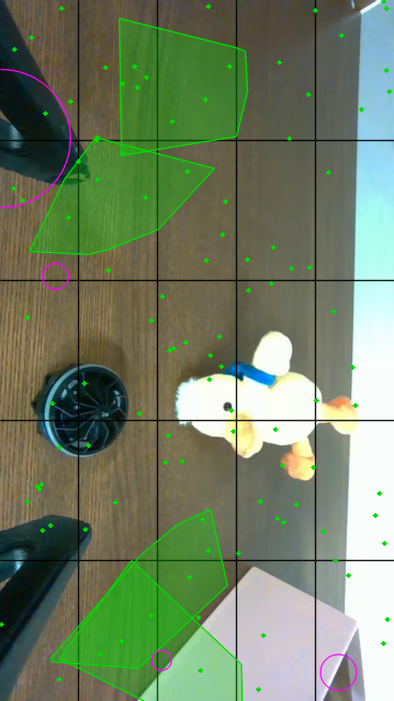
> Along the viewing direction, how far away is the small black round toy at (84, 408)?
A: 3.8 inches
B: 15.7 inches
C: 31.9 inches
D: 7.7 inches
D
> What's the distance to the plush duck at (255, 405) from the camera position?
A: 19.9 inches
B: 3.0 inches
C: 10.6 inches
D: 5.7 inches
C
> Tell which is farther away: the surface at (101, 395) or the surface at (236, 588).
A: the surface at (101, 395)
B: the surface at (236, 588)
B
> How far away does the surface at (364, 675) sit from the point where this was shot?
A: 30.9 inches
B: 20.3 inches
B
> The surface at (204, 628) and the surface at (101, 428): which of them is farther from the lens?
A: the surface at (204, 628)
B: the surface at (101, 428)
A
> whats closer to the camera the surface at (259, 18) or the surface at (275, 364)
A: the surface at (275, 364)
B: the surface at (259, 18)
A
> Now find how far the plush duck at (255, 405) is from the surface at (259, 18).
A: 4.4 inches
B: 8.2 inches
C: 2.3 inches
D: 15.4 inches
D
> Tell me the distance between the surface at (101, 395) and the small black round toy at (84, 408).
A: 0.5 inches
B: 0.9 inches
A
